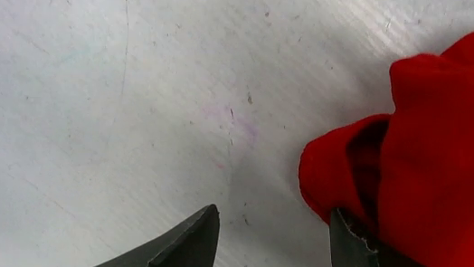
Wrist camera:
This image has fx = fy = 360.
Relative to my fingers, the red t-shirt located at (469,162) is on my right.
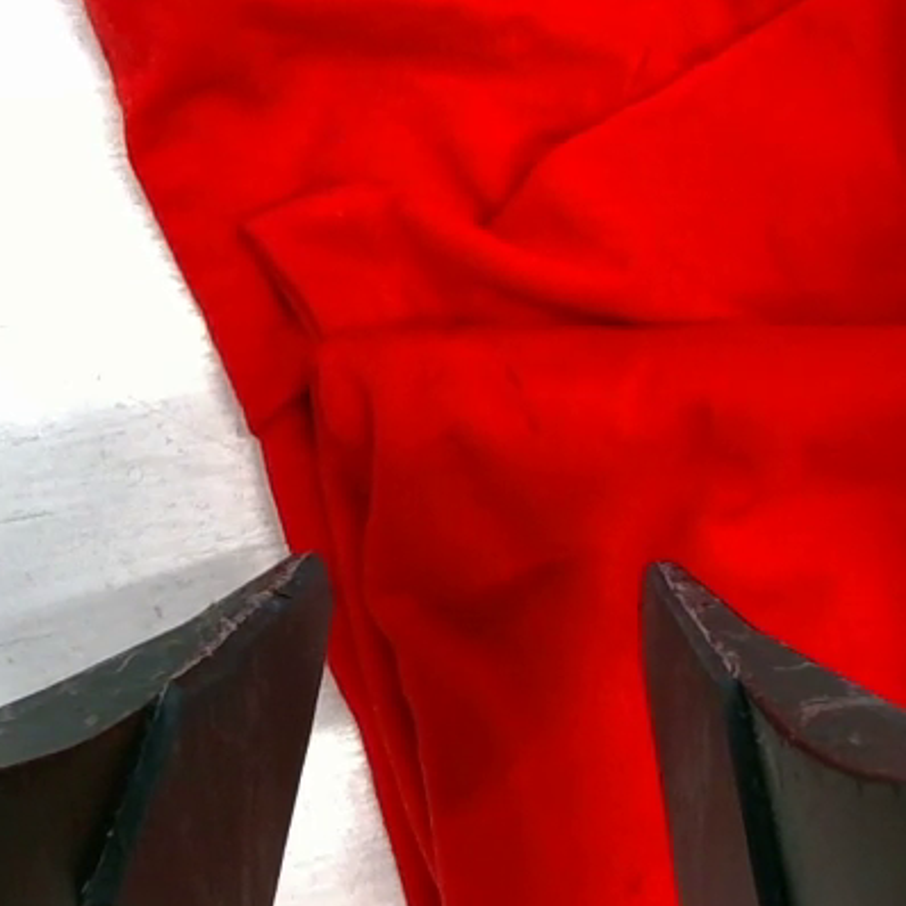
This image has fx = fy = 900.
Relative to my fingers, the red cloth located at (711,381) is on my right.
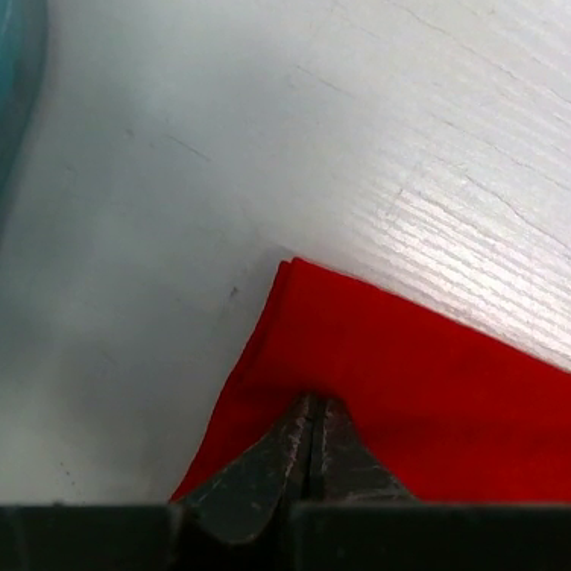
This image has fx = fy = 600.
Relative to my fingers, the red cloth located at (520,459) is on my right.
